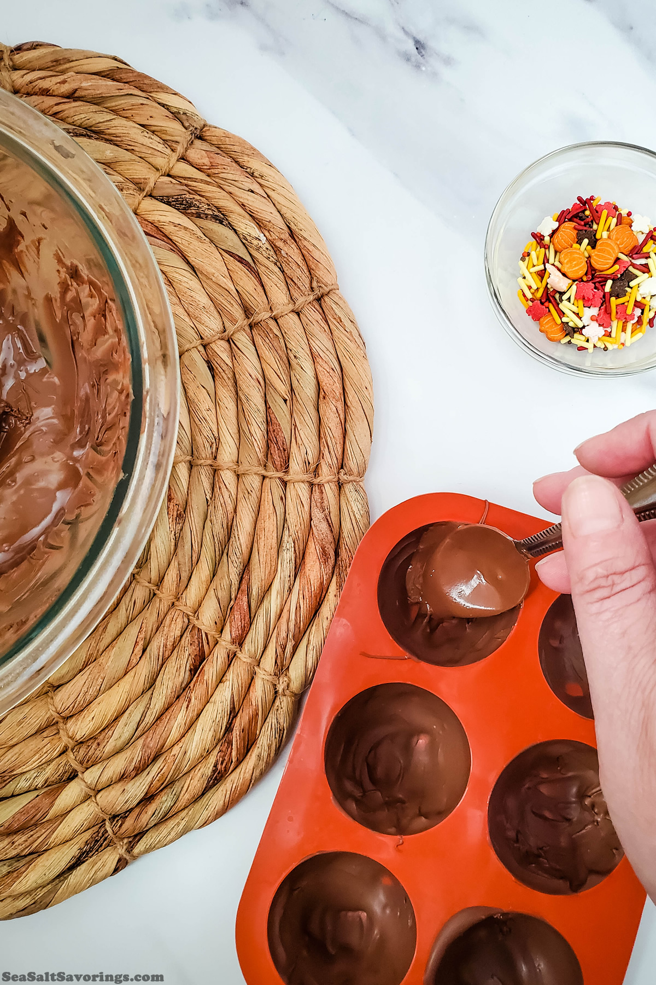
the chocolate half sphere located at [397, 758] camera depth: 38.0 centimetres.
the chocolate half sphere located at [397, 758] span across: 6.5 centimetres.
